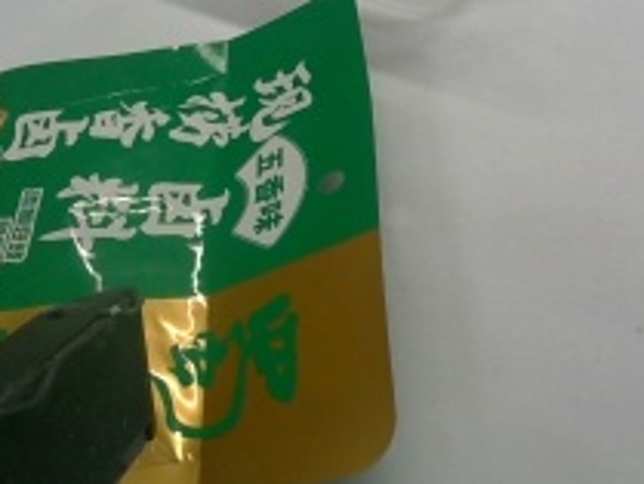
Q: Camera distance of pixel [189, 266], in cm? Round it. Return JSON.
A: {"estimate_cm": 19}
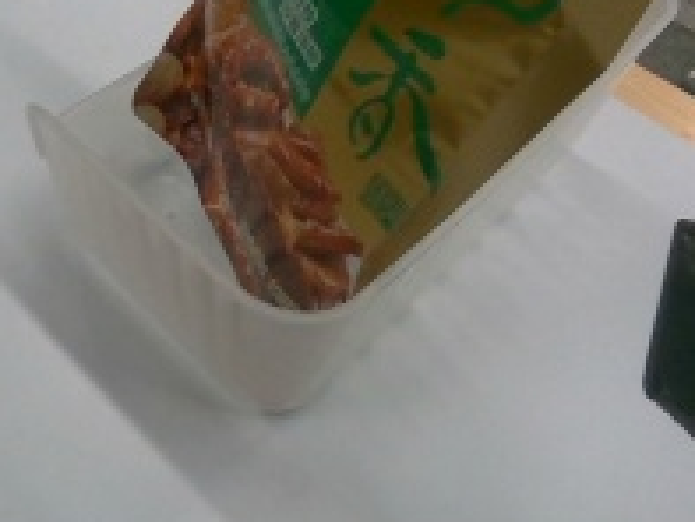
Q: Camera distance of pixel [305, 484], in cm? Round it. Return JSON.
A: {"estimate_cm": 28}
